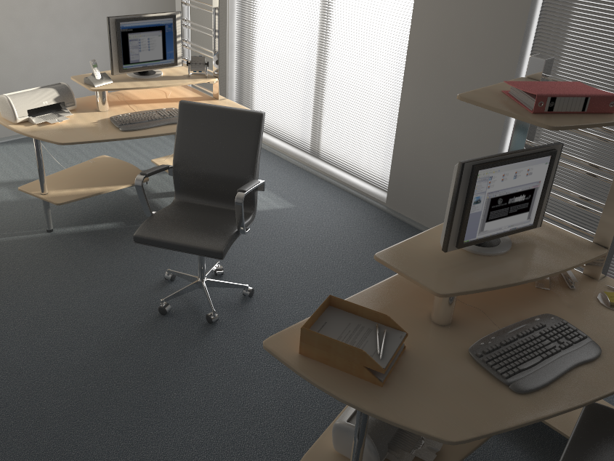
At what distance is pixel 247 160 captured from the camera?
11.4 feet

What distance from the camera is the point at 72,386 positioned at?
9.93ft

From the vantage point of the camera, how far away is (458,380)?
2174 millimetres

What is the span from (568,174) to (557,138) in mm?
217

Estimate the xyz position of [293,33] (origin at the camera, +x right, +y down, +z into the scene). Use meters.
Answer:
(-0.11, -1.62, 5.29)

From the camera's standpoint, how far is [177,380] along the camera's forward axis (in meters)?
3.11

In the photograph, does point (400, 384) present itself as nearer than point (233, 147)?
Yes

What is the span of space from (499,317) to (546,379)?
36 centimetres

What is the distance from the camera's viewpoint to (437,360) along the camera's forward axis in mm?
2258

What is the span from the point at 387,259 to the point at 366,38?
2520mm

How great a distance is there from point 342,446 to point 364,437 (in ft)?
0.72

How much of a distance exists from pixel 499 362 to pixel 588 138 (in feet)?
6.15

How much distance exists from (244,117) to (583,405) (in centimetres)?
214

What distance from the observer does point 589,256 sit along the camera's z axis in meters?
2.64

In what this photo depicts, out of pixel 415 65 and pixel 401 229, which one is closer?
pixel 415 65

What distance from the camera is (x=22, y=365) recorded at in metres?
3.12

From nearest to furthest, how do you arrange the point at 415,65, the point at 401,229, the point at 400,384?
the point at 400,384, the point at 415,65, the point at 401,229

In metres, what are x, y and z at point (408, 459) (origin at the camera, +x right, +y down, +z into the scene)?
(0.38, 0.85, 2.42)

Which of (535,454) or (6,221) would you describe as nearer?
(535,454)

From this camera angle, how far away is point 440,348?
2311mm

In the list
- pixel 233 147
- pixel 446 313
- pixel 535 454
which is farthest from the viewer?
pixel 233 147

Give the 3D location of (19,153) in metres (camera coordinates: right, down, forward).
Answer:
(-2.39, -0.64, 5.27)

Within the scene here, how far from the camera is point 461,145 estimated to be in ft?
13.6
